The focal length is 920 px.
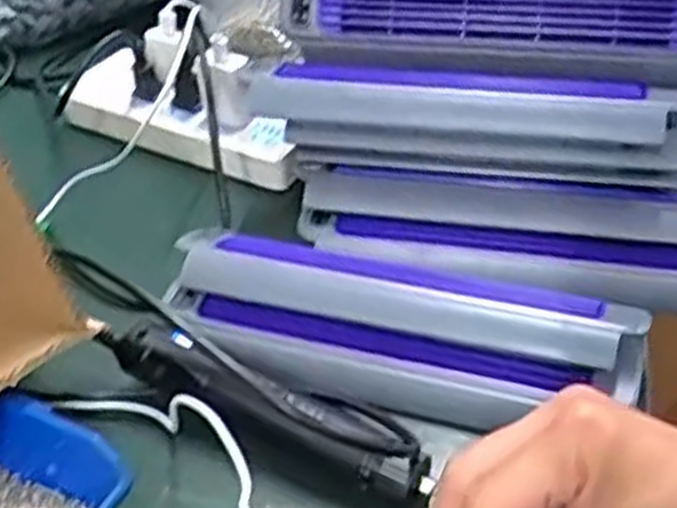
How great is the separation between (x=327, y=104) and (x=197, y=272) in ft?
0.481

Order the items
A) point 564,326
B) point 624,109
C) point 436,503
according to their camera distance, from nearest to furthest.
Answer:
point 436,503
point 564,326
point 624,109

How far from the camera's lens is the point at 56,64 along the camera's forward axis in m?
0.858

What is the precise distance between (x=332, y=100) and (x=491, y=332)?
19.6cm

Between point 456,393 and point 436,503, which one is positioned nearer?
point 436,503

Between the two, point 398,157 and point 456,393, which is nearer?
point 456,393

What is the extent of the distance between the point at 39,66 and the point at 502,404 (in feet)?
1.900

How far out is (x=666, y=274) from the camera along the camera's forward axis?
614mm

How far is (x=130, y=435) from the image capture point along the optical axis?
542 mm

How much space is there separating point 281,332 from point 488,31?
24.5 centimetres

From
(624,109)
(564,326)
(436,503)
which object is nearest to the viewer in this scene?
(436,503)

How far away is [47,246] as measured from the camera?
0.480 m

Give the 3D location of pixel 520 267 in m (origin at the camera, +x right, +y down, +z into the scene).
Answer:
(0.125, 0.009, 0.626)

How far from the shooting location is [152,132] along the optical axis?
76.1 centimetres

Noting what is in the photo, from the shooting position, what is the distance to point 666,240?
0.607 metres

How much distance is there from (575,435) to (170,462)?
0.286m

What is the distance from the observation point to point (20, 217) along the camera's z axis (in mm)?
477

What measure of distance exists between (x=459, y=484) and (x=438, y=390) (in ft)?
0.666

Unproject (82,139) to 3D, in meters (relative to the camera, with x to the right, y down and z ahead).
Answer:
(-0.226, -0.101, 0.821)

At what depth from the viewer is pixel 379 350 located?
55.7 cm

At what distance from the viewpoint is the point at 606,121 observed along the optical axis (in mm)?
595

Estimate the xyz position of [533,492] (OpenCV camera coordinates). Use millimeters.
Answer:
(69, 84, 319)
